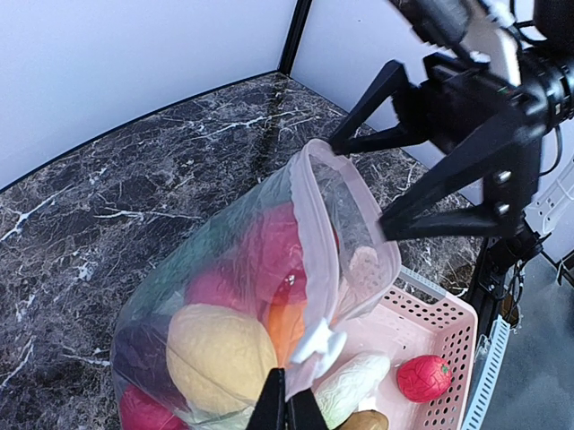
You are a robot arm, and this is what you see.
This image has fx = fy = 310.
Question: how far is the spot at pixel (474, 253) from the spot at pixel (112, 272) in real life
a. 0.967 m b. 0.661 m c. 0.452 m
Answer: b.

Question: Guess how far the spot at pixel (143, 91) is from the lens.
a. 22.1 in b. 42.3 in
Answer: a.

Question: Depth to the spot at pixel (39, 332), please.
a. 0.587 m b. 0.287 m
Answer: b.

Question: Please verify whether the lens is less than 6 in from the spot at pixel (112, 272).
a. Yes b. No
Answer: b.

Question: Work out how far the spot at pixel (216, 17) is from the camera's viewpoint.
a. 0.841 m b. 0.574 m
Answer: b.

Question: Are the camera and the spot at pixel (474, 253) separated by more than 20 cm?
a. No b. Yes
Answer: b.

